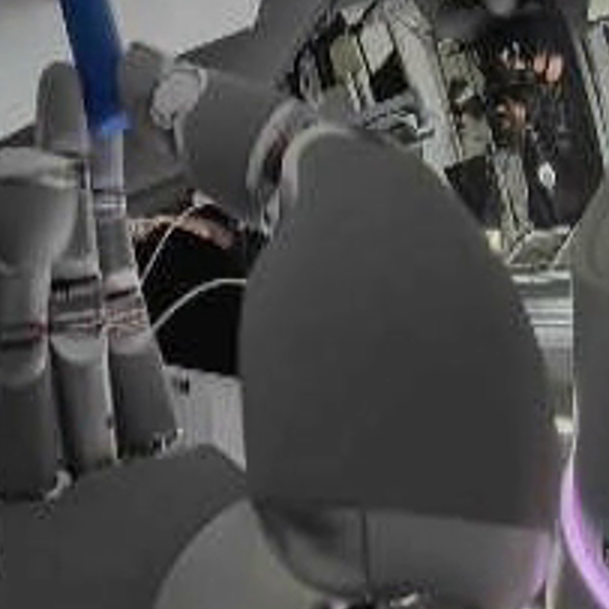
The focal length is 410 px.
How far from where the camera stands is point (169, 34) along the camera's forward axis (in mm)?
173

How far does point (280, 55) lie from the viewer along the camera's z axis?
0.30m

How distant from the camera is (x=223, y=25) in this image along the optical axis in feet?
0.64

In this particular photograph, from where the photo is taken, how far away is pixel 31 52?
11.9 cm

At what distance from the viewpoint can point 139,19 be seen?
0.475 feet

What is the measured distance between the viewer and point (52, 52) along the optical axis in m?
0.13
